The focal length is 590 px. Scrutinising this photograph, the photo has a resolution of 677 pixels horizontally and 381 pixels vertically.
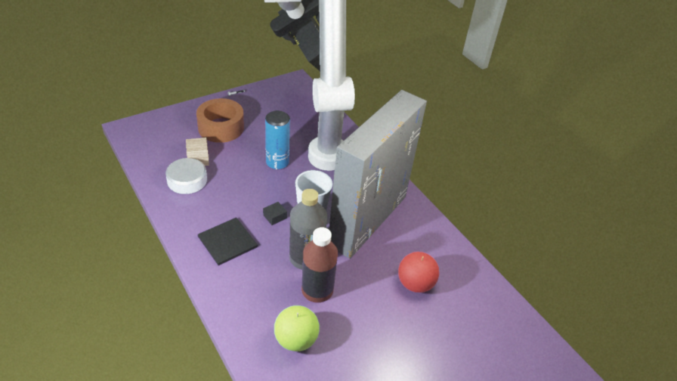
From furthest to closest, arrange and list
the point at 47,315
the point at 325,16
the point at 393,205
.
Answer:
the point at 47,315, the point at 393,205, the point at 325,16

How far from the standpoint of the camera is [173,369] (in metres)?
1.936

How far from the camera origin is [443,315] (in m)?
1.102

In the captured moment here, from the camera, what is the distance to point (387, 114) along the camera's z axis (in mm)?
1091

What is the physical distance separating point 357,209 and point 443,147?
1.848m

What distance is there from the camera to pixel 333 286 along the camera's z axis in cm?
110.1

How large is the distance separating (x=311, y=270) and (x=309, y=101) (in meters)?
0.629

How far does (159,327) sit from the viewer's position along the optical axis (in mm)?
2041

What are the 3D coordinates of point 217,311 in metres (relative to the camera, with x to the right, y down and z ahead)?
(-0.220, 0.219, 1.072)

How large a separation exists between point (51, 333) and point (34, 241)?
1.445 ft

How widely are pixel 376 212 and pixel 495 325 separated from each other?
0.311 meters

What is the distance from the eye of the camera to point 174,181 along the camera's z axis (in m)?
1.251

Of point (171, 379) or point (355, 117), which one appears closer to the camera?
point (171, 379)

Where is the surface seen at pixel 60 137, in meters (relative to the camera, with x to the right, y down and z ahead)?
(-1.266, -0.239, 2.692)

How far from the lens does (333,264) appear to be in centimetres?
104.0

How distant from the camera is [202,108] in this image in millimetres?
1412

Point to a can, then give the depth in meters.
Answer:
[277,139], 1.283 meters

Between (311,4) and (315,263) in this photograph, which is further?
(311,4)

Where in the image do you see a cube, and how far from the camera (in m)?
[198, 150], 1.310 m
